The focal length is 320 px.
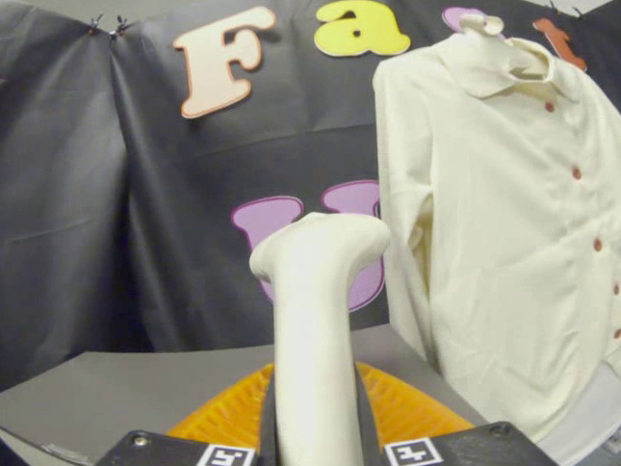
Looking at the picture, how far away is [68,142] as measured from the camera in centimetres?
49.3

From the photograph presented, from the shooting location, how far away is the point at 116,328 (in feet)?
1.647

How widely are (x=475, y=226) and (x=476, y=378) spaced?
17.1 cm

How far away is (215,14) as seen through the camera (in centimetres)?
64.5

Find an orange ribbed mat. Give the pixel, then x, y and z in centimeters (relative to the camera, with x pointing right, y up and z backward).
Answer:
(404, 410), at (3.3, -7.3, -9.3)

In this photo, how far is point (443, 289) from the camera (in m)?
0.270

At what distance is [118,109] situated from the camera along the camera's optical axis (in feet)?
2.016

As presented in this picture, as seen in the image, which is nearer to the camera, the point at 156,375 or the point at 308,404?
the point at 308,404

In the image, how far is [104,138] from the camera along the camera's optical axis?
0.565 meters

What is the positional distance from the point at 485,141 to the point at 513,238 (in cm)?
11.9

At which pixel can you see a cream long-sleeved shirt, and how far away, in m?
(525, 232), 0.266 m

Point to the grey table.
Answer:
(120, 396)

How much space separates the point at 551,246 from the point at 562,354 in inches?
5.63

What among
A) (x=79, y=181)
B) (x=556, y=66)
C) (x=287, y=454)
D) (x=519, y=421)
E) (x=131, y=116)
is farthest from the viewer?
(x=131, y=116)

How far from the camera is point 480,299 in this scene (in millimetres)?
260

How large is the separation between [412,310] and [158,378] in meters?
0.309

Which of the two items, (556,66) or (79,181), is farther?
(79,181)

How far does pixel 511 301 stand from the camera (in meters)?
0.255

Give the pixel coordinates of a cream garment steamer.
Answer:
(318,328)

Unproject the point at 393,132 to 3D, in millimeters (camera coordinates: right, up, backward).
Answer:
(85, 120, -303)

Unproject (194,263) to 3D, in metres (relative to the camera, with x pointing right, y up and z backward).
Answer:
(-0.256, -0.076, -0.657)
